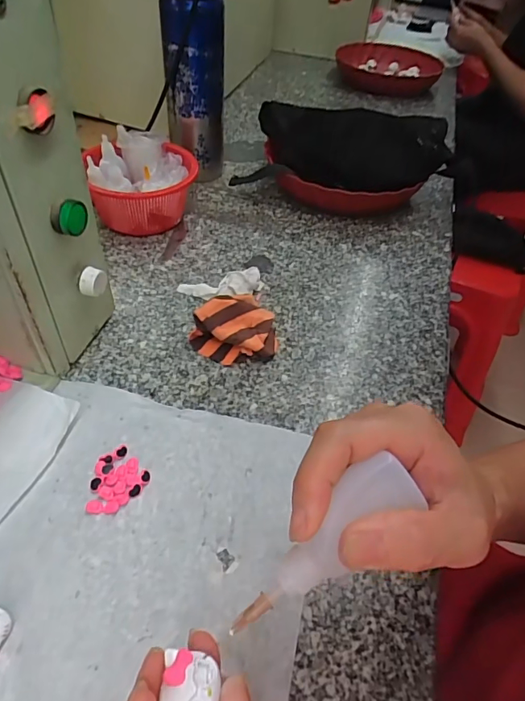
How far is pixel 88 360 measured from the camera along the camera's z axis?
461mm

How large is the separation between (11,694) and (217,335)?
12.13 inches

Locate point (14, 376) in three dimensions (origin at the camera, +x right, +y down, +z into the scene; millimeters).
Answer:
(-221, 23, 419)

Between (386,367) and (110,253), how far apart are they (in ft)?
1.173

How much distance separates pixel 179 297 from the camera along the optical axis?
0.534m

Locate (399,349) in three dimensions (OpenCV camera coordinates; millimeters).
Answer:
(147, -1, 504)

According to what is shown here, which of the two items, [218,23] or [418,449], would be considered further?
[218,23]

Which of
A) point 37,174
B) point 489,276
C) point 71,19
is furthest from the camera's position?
point 489,276

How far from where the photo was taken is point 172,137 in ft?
2.272

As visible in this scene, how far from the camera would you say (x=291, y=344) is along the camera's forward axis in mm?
496

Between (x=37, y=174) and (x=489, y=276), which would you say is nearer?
(x=37, y=174)

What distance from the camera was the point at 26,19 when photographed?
29.7 cm

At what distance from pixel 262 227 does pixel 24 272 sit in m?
0.363

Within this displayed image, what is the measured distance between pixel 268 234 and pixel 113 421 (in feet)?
1.128

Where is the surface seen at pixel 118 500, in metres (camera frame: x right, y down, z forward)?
(-0.110, 0.115, 0.362)

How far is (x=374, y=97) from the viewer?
1.011 meters

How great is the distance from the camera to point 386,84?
105.1 cm

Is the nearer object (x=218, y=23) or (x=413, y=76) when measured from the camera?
(x=218, y=23)

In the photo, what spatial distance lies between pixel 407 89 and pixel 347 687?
1.139 metres

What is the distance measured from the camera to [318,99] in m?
1.018

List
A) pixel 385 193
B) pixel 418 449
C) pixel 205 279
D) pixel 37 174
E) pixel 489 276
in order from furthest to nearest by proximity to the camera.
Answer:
1. pixel 489 276
2. pixel 385 193
3. pixel 205 279
4. pixel 37 174
5. pixel 418 449

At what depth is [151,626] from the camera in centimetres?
30.9

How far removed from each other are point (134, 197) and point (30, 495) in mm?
343
